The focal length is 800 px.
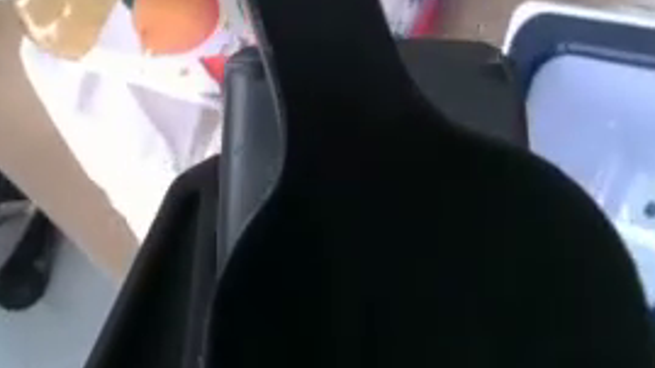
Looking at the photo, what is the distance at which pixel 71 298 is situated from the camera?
1939 mm

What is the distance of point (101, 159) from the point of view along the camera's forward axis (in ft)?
1.392

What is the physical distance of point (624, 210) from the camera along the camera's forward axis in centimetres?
23.8

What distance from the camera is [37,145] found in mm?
619

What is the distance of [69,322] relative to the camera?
6.315 ft

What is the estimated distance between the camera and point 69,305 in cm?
194.2

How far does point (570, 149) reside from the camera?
0.825 feet

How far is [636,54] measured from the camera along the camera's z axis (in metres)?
0.249
